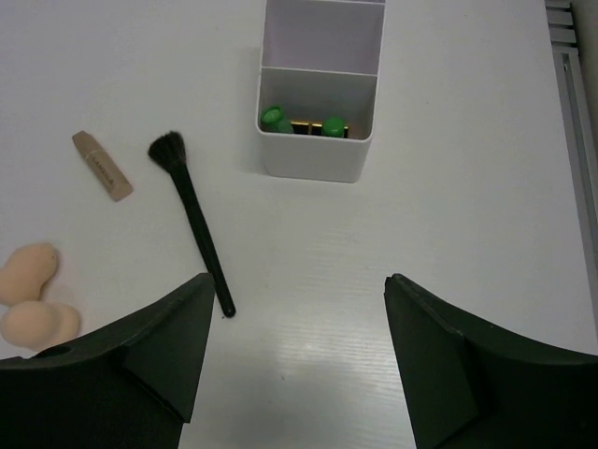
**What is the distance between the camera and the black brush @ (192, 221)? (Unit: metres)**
0.330m.

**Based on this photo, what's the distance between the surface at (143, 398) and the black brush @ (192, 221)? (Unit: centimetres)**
25.8cm.

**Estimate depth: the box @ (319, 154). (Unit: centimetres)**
31.0cm.

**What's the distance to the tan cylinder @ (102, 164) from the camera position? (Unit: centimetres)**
34.1cm.

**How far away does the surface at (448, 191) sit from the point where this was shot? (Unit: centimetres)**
34.9cm.

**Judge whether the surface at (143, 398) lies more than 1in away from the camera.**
Yes.

